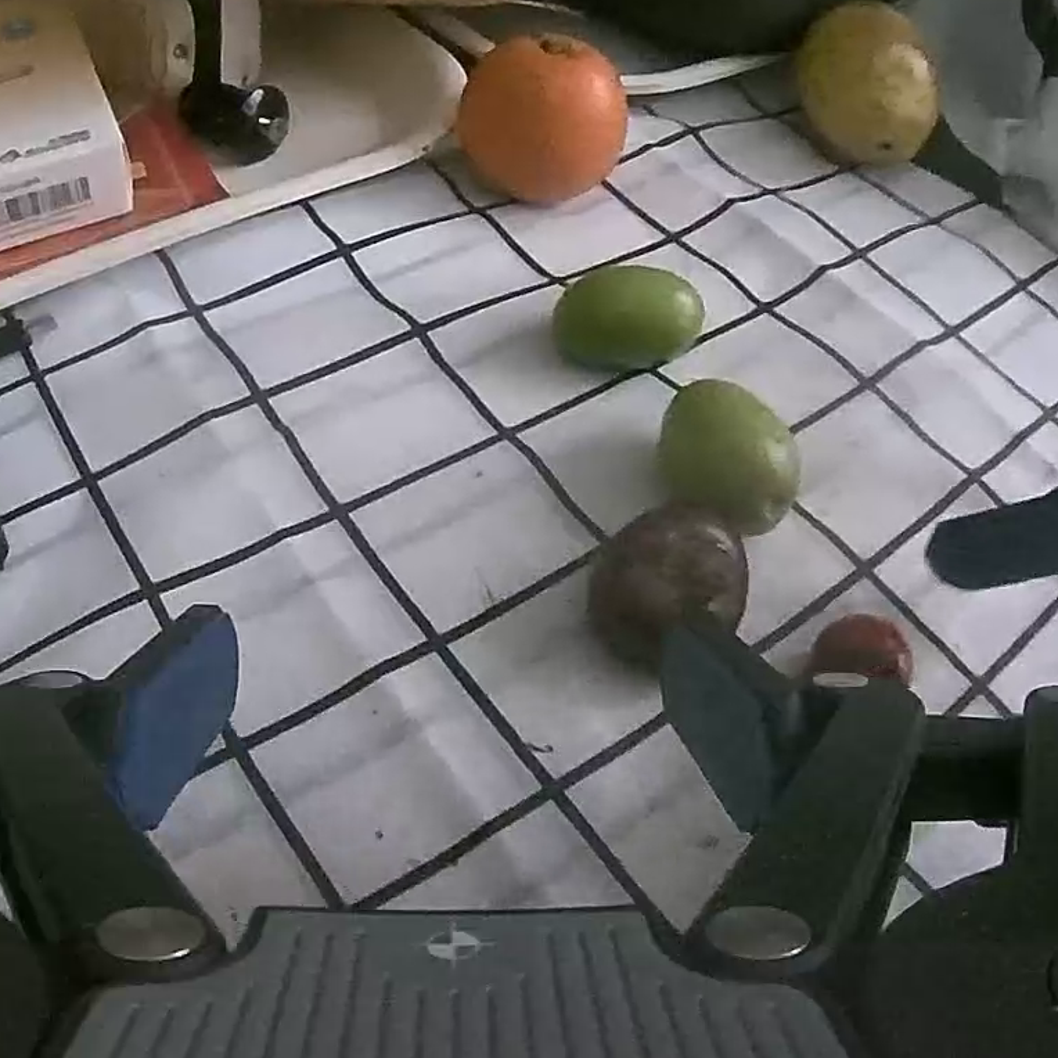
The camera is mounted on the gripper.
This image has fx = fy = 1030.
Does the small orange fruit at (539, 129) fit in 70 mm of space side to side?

yes

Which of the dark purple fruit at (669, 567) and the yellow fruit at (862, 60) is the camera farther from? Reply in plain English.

The yellow fruit, I'd say.

